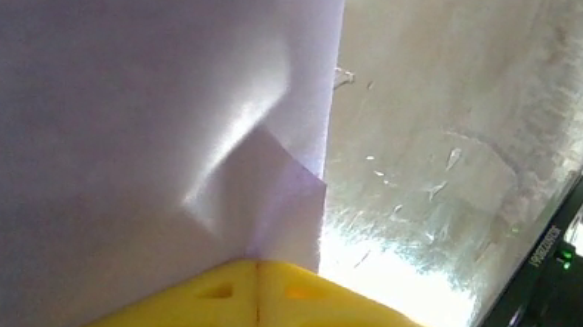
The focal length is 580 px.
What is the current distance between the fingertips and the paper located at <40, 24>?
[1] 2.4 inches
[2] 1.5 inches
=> 1
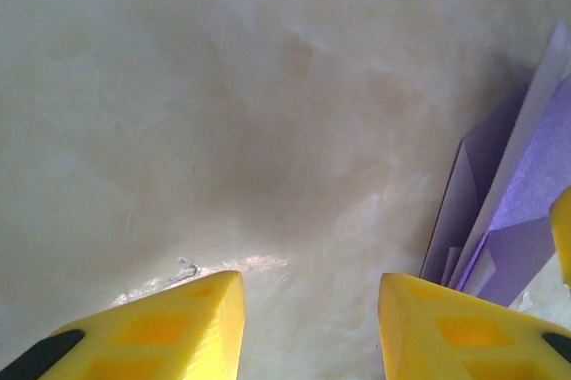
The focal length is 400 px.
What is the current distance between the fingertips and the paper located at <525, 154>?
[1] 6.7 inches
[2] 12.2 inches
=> 1
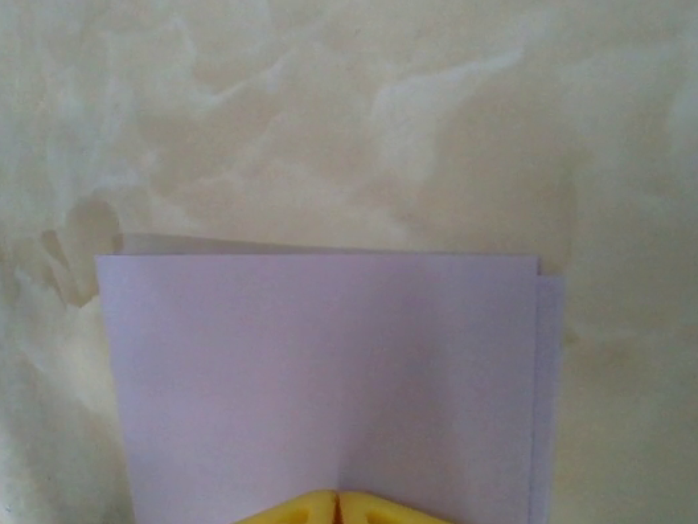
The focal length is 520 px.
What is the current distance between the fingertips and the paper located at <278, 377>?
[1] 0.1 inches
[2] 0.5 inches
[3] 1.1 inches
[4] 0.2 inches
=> 3
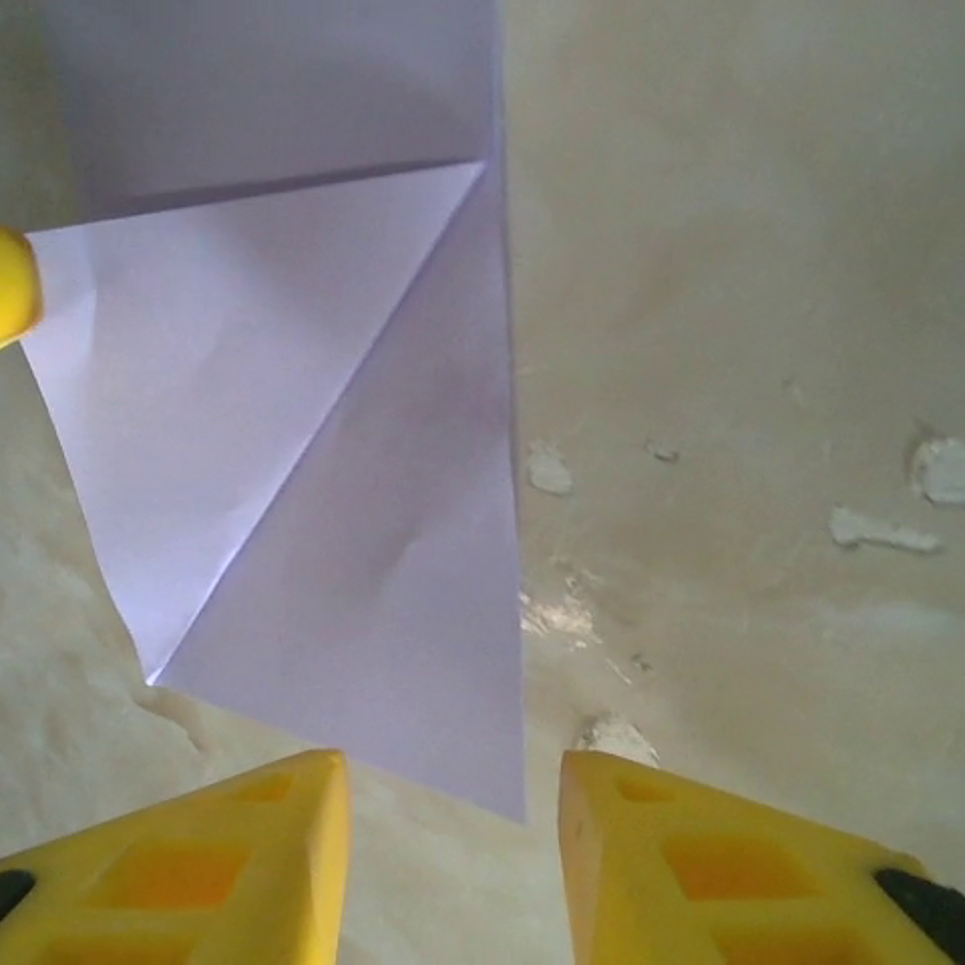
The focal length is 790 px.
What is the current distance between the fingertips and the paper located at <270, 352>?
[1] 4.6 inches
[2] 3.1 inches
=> 2
